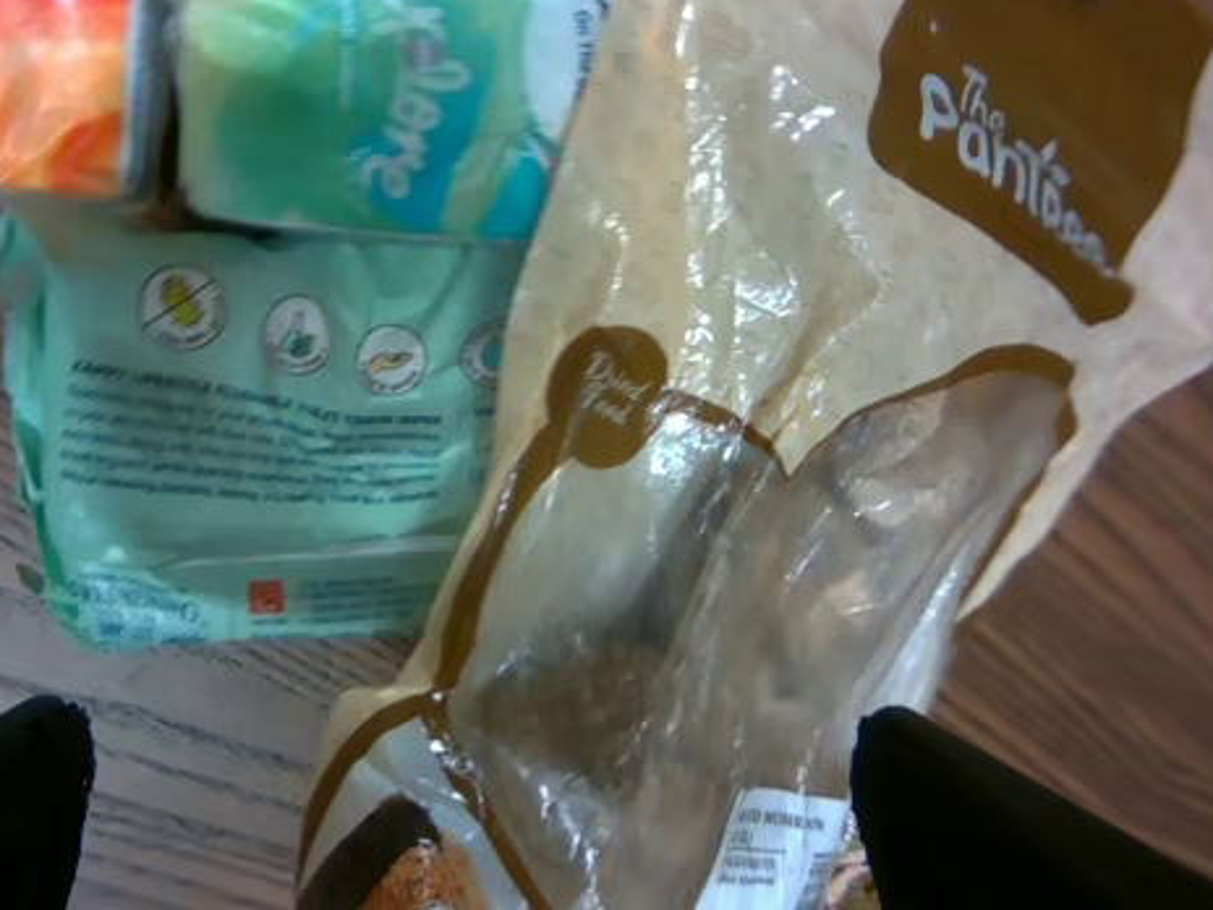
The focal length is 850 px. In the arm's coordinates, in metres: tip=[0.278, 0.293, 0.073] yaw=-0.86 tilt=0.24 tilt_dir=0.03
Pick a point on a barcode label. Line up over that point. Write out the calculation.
Barcode label: at (754, 859)
Spot straight below the gripper: (451, 598)
Gap right in the image ≈ 0.053 m
Gap up in the image ≈ -0.051 m
Image right, in the arm's axes = (cos(yaw), sin(yaw)) = (cos(-0.86), sin(-0.86)) = (0.652, -0.758)
Image up, in the arm's axes = (-sin(yaw), cos(yaw)) = (0.758, 0.652)
Move = gap right × image right + gap up × image up = 0.053 × (0.652, -0.758) + (-0.051) × (0.758, 0.652) = (-0.004, -0.073) m
Target = tip + move = (0.278, 0.293) + (-0.004, -0.073) = (0.274, 0.220) m
Distance to move = √((-0.004)² + (-0.073)²) = 0.073 m
Lined up before moving (within 0.02 m)? 0.073 ≥ 0.02, so no
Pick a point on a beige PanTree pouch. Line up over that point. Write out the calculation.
Beige PanTree pouch: at (934, 179)
Spot straight below the gripper: (451, 598)
Gap right in the image ≈ 0.081 m
Gap up in the image ≈ 0.065 m
Image right, in the arm's axes = (cos(yaw), sin(yaw)) = (cos(-0.86), sin(-0.86)) = (0.652, -0.758)
Image up, in the arm's axes = (-sin(yaw), cos(yaw)) = (0.758, 0.652)
Move = gap right × image right + gap up × image up = 0.081 × (0.652, -0.758) + 0.065 × (0.758, 0.652) = (0.102, -0.019) m
Target = tip + move = (0.278, 0.293) + (0.102, -0.019) = (0.380, 0.274) m
Distance to move = √(0.102² + (-0.019)²) = 0.104 m
Lined up before moving (within 0.02 m)? 0.104 ≥ 0.02, so no
